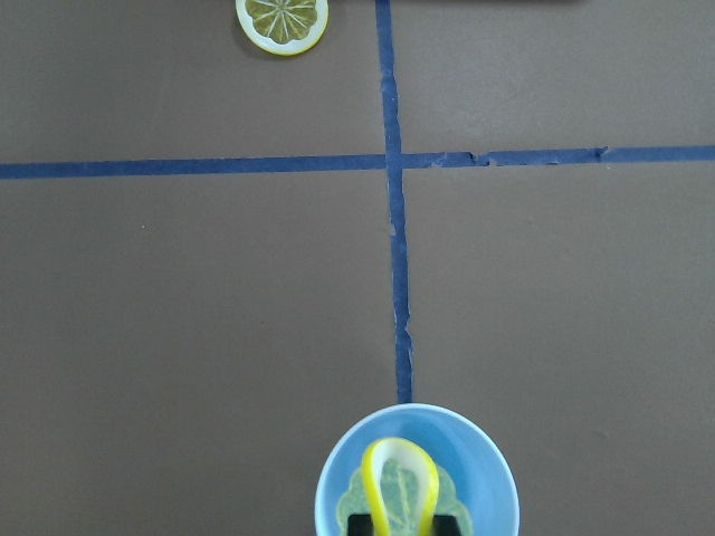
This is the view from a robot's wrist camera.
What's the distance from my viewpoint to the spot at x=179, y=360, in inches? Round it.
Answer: The depth is 11 in.
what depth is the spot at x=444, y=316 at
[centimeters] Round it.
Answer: About 30 cm.
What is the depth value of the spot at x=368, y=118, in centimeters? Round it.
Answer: I'd estimate 32 cm.
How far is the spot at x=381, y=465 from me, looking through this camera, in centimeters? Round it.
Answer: The spot at x=381, y=465 sits about 16 cm away.
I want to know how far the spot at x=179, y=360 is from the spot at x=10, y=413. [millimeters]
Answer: Roughly 94 mm in a straight line.
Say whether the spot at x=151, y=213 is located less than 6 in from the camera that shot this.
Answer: no
